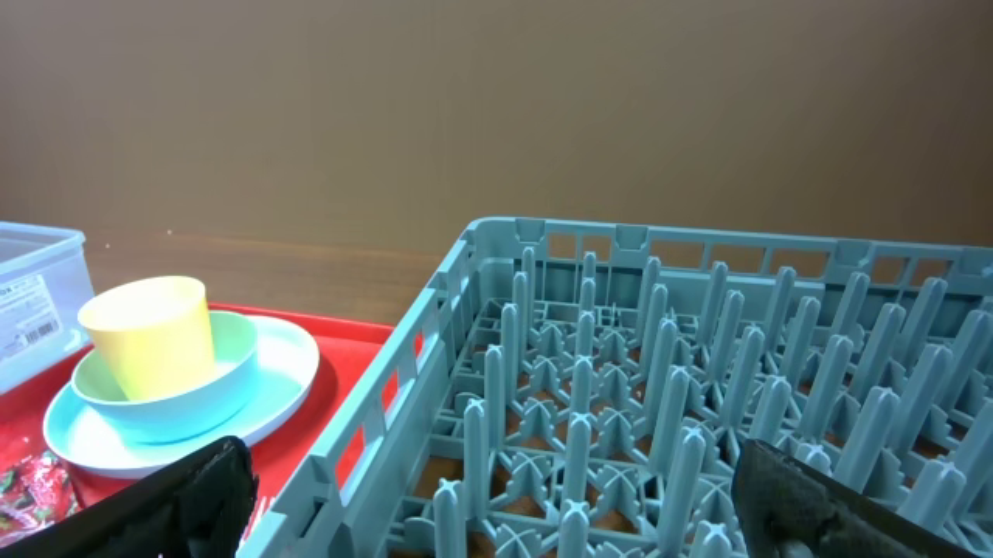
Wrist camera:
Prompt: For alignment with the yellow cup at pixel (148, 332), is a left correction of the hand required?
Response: Yes

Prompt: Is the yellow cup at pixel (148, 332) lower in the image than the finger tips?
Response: No

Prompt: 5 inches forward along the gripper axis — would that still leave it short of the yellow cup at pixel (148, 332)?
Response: Yes

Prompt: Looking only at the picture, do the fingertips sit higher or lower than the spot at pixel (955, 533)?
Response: Higher

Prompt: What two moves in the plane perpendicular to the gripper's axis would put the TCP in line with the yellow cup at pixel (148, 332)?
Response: Left by 8.7 inches and down by 3.7 inches

